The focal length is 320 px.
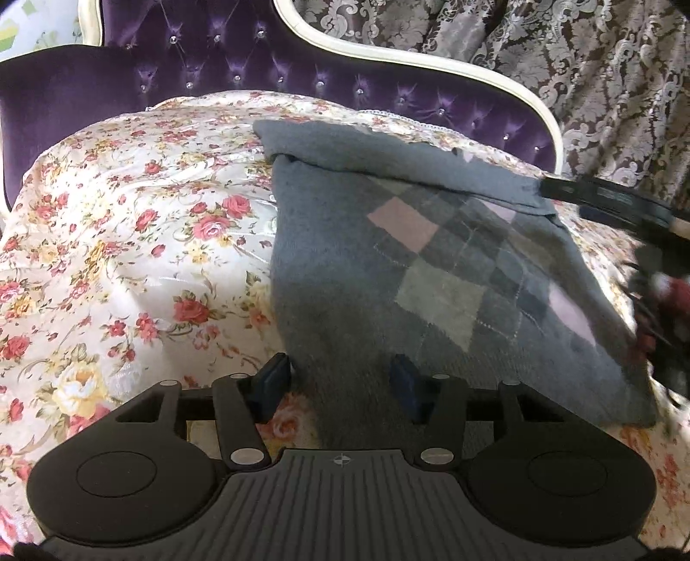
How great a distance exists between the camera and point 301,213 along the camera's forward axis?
0.824 feet

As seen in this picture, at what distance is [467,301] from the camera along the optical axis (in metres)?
0.206

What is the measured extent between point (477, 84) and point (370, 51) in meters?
0.270

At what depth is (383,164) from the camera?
36.3 centimetres

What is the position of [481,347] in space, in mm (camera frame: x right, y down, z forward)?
(84, 35, 177)

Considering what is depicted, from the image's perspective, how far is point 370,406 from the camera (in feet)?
0.474

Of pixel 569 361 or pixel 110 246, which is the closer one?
pixel 569 361

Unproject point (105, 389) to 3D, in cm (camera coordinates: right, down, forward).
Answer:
(-10.3, 4.4, 10.8)

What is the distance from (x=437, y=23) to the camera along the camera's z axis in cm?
53.8

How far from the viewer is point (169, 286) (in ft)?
0.572

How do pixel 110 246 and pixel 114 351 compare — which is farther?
pixel 110 246

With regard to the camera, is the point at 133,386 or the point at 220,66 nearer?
the point at 133,386

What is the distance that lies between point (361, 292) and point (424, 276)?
5.2 cm

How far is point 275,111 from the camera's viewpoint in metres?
0.522

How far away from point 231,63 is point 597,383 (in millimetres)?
821

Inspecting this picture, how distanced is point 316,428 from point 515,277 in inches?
7.92

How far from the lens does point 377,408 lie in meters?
0.144
